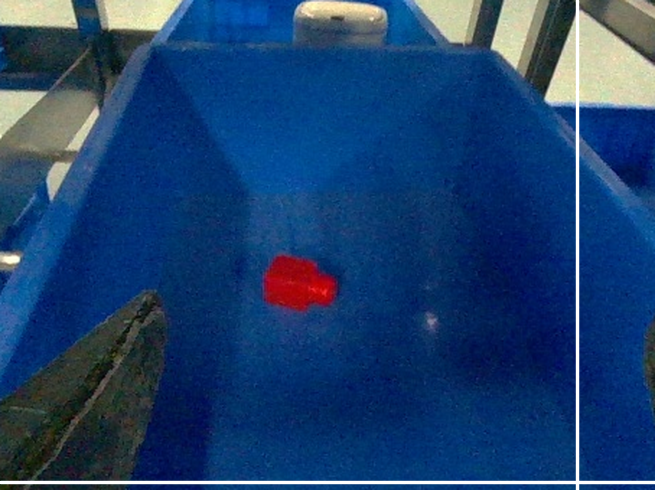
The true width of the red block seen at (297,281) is 4.5 centimeters.
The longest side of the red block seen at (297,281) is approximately 6.4 centimeters.
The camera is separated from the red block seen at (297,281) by 48.9 centimeters.
